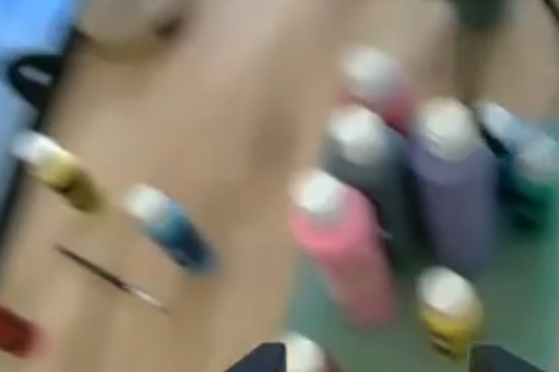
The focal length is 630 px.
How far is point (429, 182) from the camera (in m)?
0.384
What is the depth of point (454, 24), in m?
0.614
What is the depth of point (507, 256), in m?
0.493
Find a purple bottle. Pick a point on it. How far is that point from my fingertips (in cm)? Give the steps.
Where the fingertips would meet: at (375, 371), depth ≈ 11.0 cm
Purple bottle: at (452, 158), depth ≈ 37.2 cm
Ahead = object depth - fingertip depth = 37.2 - 11.0 = 26.2 cm
Right of the fingertips ≈ 7.0 cm
Down from the fingertips ≈ -8.0 cm
Total distance = √(ahead² + right² + down²) = √(26.2² + 7.0² + (-8.0)²) = 28.3 cm
